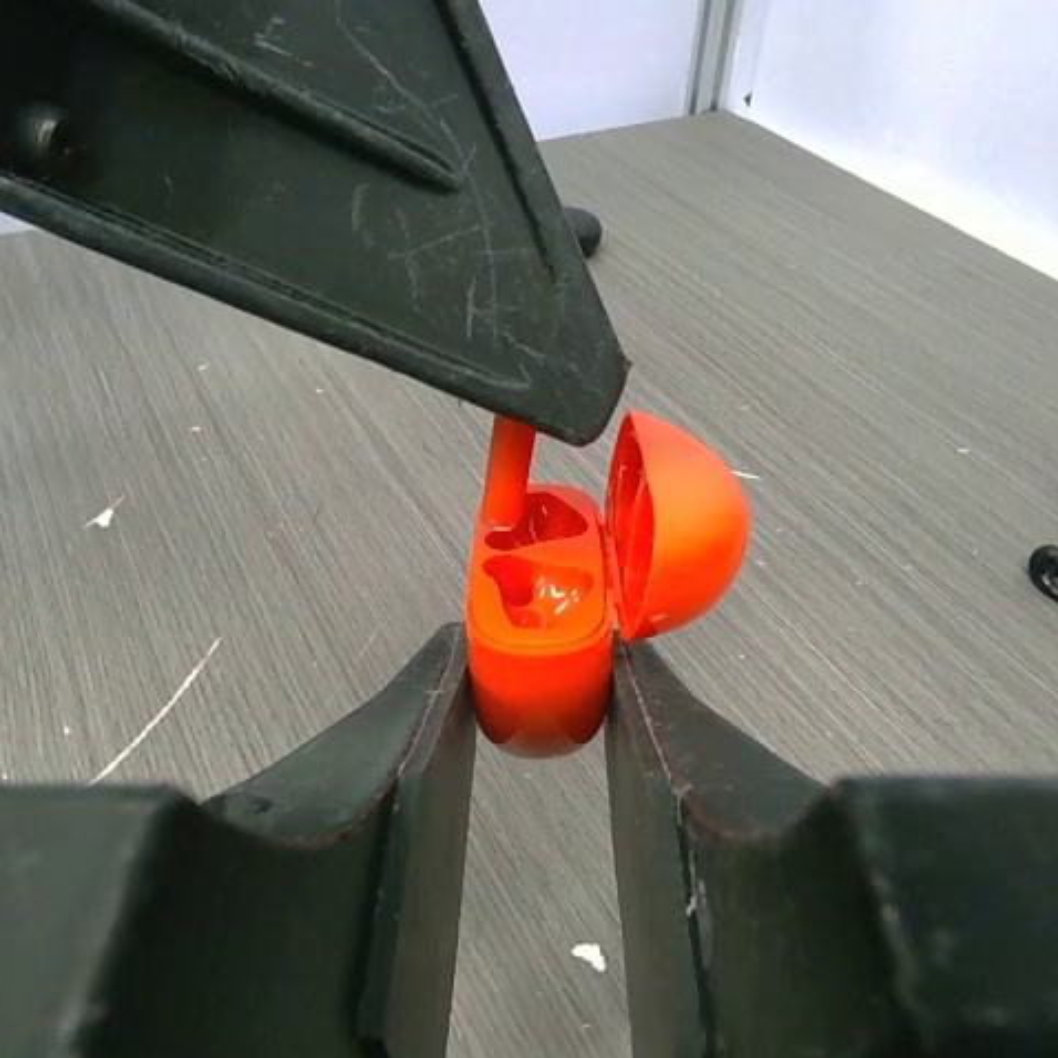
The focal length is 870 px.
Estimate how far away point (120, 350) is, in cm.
47.5
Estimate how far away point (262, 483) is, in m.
0.402
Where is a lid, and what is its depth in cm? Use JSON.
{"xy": [676, 507], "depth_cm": 11.5}
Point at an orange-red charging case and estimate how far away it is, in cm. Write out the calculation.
Position in the image: (572, 576)
Edge pixels: (473, 696), (704, 445)
Size in the image = √((704 − 473)² + (696 − 445)²) = 341 px
Physical size ≈ 4.8 cm
Depth = focal length × physical size ÷ size in the image = 870 × 4.8 ÷ 341 = 12.2 cm
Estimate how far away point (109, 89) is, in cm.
9.2
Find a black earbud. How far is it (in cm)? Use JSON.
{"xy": [1048, 563], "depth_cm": 36.9}
